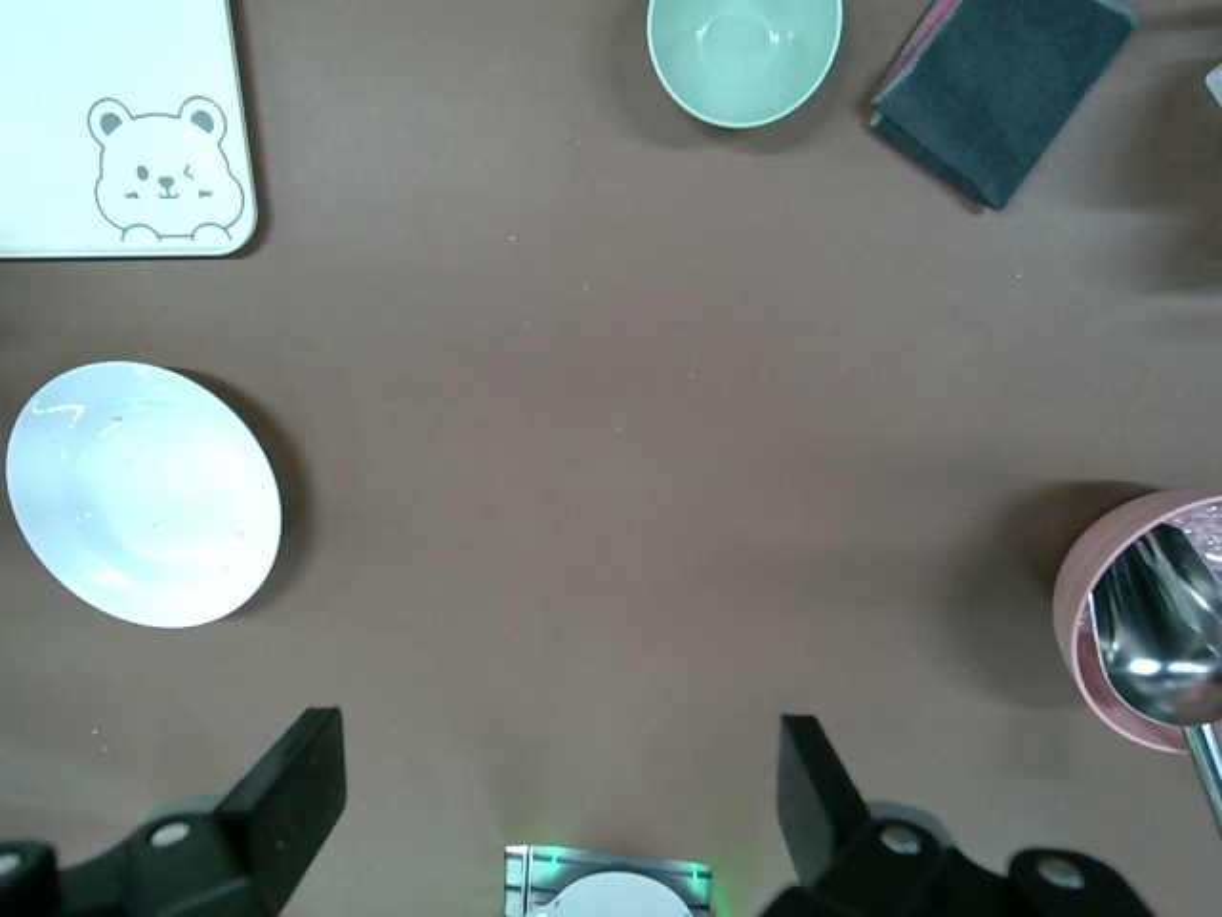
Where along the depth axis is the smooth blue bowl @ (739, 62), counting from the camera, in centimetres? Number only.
49.9
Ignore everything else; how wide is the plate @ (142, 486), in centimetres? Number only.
22.6
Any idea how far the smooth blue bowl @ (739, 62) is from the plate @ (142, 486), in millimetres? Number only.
575
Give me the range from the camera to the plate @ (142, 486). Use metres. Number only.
0.615
